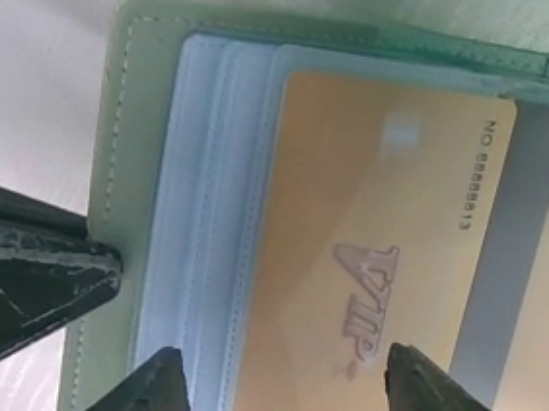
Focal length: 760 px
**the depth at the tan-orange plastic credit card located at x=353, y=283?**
about 16.5 cm

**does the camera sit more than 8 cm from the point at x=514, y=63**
yes

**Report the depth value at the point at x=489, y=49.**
about 17.4 cm

